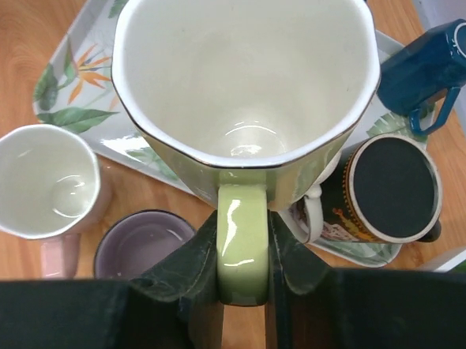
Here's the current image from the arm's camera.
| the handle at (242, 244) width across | 0.6 inches |
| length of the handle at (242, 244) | 1.5 inches |
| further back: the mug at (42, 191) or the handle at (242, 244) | The mug |
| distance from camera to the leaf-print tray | 14.3 inches |
